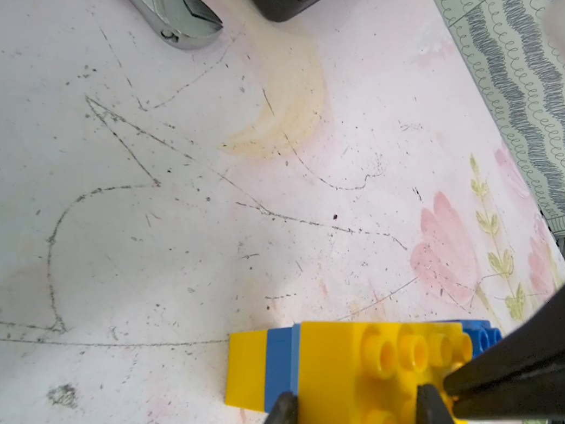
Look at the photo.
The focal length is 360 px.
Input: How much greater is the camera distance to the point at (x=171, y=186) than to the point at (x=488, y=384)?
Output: Approx. 11.4 cm
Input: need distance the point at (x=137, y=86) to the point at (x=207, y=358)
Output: Approx. 13.7 cm
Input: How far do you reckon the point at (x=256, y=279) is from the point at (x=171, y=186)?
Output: Approx. 6.5 cm
